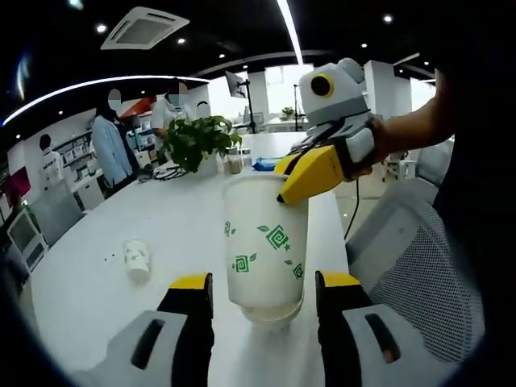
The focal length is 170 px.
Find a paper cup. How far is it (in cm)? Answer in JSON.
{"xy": [264, 229], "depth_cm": 10.5}
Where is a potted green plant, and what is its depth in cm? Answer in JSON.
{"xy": [192, 141], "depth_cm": 63.6}
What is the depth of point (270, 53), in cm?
371.2
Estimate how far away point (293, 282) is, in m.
0.107
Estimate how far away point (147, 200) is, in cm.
64.4
